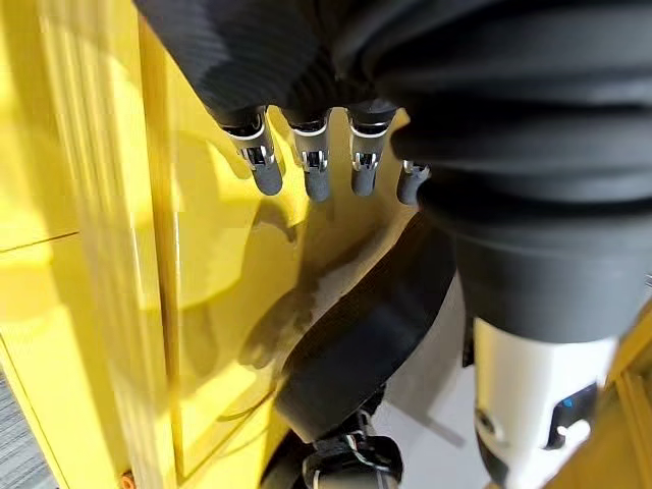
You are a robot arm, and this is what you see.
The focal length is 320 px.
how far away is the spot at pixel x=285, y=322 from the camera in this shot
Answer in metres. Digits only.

0.272

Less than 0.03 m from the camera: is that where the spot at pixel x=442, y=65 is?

Nope

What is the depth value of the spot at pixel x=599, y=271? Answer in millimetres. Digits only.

50

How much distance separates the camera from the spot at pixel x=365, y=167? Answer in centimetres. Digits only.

16.6

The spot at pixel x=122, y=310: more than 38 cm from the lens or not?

Nope

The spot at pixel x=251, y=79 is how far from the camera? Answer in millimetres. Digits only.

81

